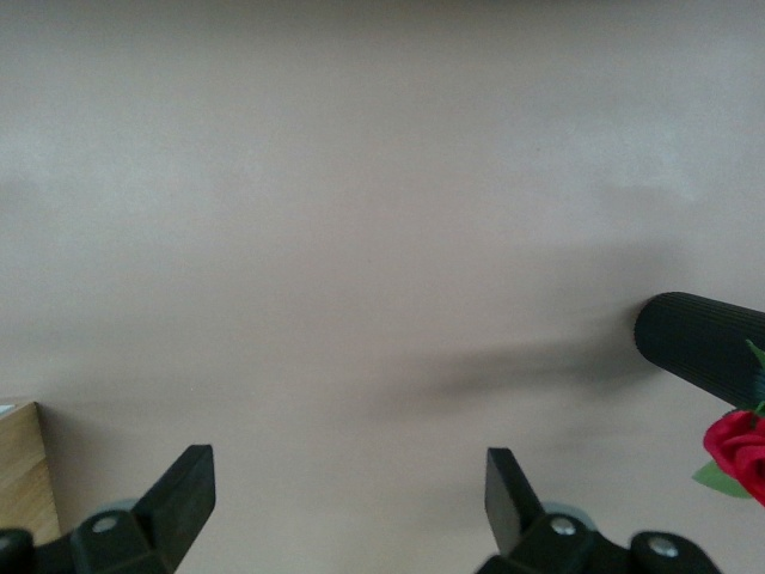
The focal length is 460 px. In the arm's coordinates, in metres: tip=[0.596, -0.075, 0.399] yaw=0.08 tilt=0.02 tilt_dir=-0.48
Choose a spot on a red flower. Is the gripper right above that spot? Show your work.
Red flower: at (735, 445)
Spot straight below the gripper: (368, 296)
Offset right in the image ≈ 0.201 m
Offset up in the image ≈ -0.038 m
Image right, in the arm's axes = (cos(yaw), sin(yaw)) = (cos(0.08), sin(0.08)) = (0.997, 0.080)
Image up, in the arm's axes = (-sin(yaw), cos(yaw)) = (-0.080, 0.997)
Move = offset right · image right + offset up · image up = 0.201 · (0.997, 0.080) + (-0.038) · (-0.080, 0.997) = (0.203, -0.022) m
New position = tip + move = (0.596, -0.075) + (0.203, -0.022) = (0.799, -0.097) m
Distance to move = √(0.203² + (-0.022)²) = 0.204 m
Lined up (within 0.02 m)? 0.204 ≥ 0.02, so no
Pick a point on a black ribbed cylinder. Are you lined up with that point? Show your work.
Black ribbed cylinder: at (701, 347)
Spot straight below the gripper: (368, 296)
Offset right in the image ≈ 0.332 m
Offset up in the image ≈ -0.042 m
Image right, in the arm's axes = (cos(yaw), sin(yaw)) = (cos(0.08), sin(0.08)) = (0.997, 0.080)
Image up, in the arm's axes = (-sin(yaw), cos(yaw)) = (-0.080, 0.997)
Move = offset right · image right + offset up · image up = 0.332 · (0.997, 0.080) + (-0.042) · (-0.080, 0.997) = (0.334, -0.015) m
New position = tip + move = (0.596, -0.075) + (0.334, -0.015) = (0.930, -0.090) m
Distance to move = √(0.334² + (-0.015)²) = 0.334 m
Lined up (within 0.02 m)? 0.334 ≥ 0.02, so no
